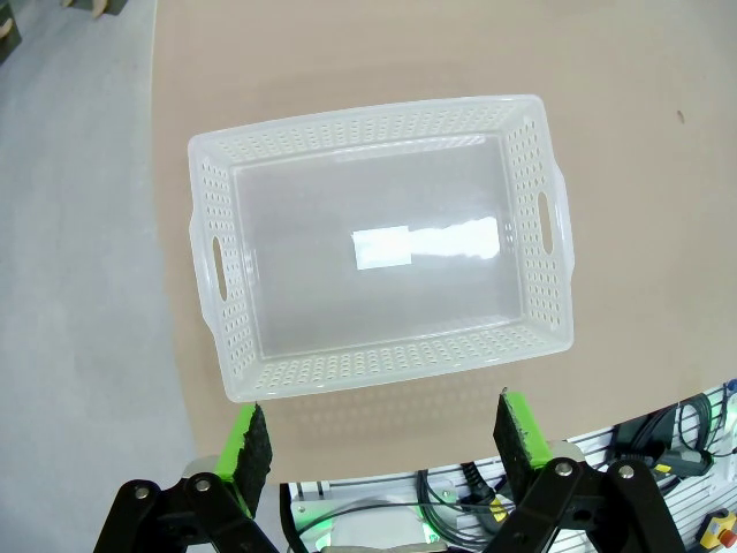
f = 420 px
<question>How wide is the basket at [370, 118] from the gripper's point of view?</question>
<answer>8 inches</answer>
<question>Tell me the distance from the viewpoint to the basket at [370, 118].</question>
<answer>12 inches</answer>
